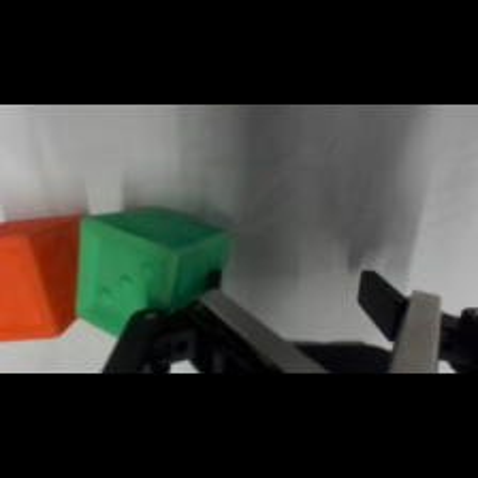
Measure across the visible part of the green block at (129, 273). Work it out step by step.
True span ≈ 5.8 cm
Edge pixels: (80, 273), (208, 273)
Span in pixels = 208 - 80 = 128 px
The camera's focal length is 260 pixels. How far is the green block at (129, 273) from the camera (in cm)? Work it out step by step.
Depth = focal length · true span / span in pixels = 260 · 5.8 / 128 = 11.8 cm
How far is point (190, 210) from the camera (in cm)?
15.8
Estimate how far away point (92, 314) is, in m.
0.124
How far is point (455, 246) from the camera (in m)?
0.165
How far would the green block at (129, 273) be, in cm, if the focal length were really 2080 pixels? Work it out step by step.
Depth = focal length · true span / span in pixels = 2080 · 5.8 / 128 = 94.2 cm
